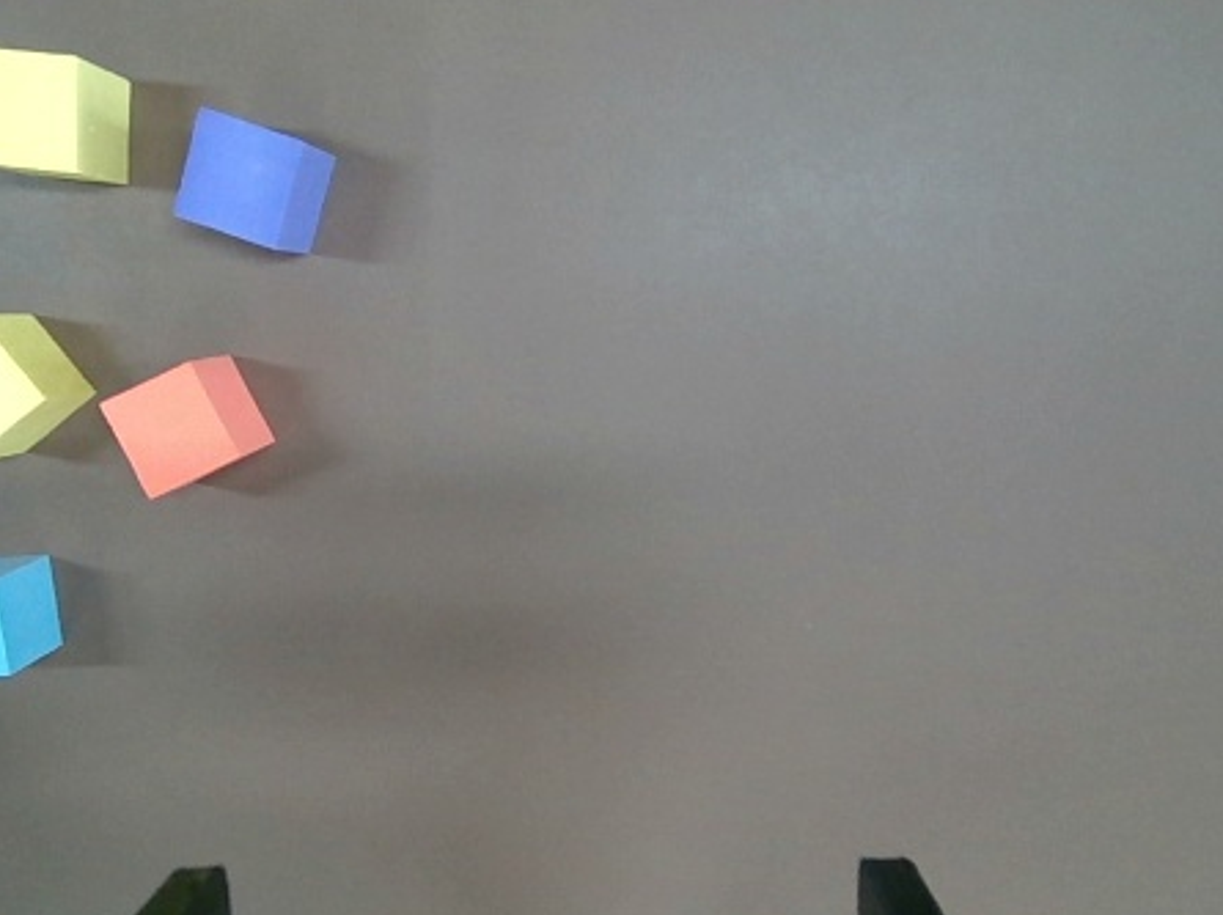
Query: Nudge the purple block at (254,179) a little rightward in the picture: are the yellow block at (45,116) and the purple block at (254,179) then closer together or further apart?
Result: Further apart.
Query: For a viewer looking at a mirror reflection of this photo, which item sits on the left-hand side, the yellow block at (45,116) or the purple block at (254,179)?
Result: The purple block.
